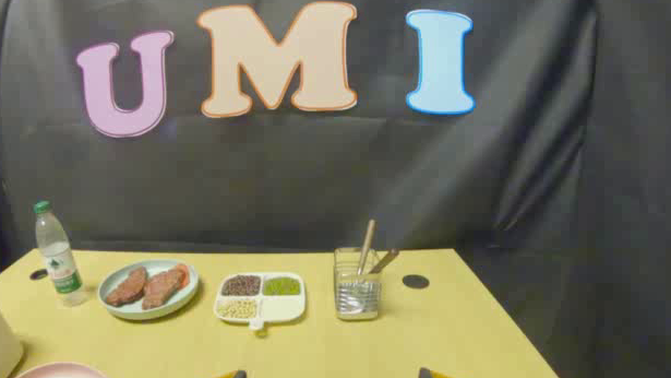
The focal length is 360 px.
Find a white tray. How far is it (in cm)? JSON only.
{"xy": [277, 307], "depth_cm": 60.6}
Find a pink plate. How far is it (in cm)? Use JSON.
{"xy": [64, 376], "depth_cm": 35.5}
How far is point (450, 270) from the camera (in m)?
0.79
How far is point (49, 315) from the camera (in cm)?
51.0
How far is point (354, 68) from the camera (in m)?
0.71
